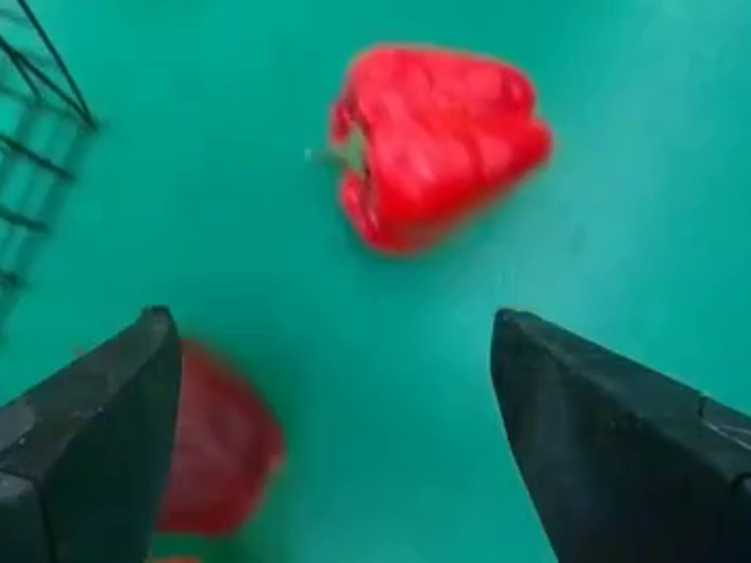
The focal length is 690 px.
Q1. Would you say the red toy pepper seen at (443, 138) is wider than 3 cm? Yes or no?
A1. yes

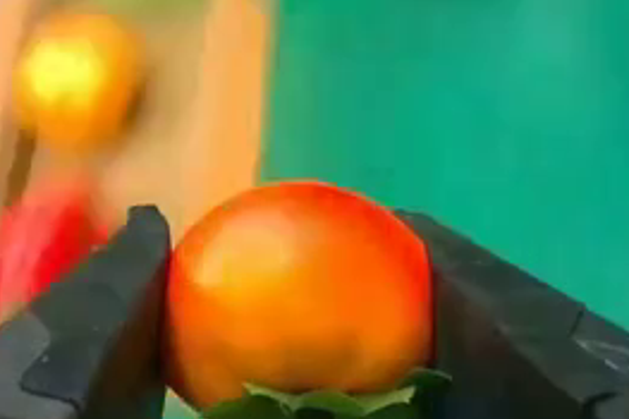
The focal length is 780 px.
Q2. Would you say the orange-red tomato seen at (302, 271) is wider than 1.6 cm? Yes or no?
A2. yes

